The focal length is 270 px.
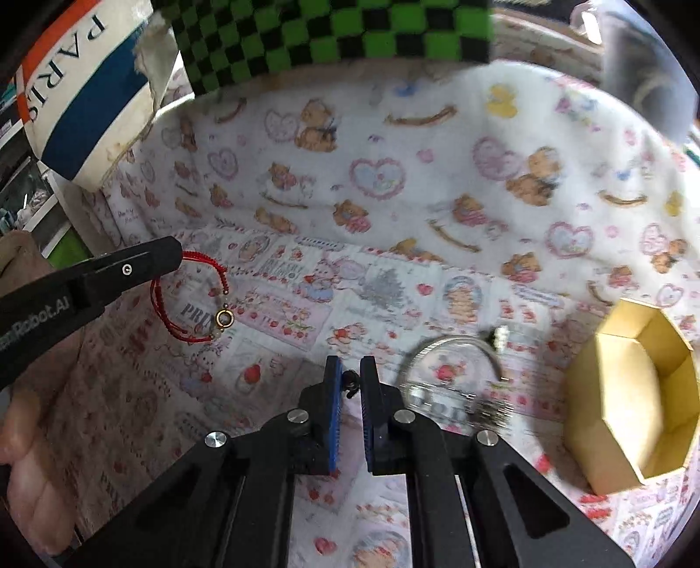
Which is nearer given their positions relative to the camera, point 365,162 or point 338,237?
point 365,162

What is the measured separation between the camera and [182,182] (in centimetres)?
22.4

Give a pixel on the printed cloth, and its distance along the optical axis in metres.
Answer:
[280,306], 0.178 metres

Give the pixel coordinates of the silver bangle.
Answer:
[451,350]

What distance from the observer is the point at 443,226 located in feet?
0.551

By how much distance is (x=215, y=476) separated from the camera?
0.052 m

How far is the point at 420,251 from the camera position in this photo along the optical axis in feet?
0.629

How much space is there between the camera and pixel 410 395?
136mm

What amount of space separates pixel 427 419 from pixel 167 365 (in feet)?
0.574

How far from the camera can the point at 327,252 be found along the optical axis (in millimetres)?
206

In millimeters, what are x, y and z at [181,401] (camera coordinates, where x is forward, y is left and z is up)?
(138, 109, -69)

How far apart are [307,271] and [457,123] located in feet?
0.464

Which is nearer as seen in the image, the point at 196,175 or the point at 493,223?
the point at 493,223

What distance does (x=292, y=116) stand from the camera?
0.453ft

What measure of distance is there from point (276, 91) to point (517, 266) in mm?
197

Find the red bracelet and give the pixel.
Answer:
(193, 302)

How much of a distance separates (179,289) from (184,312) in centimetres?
3.1

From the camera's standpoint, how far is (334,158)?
157 millimetres

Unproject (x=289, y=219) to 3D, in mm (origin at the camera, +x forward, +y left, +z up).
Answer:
(216, 51, 63)

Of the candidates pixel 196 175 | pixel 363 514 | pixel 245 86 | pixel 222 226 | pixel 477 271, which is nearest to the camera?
pixel 363 514
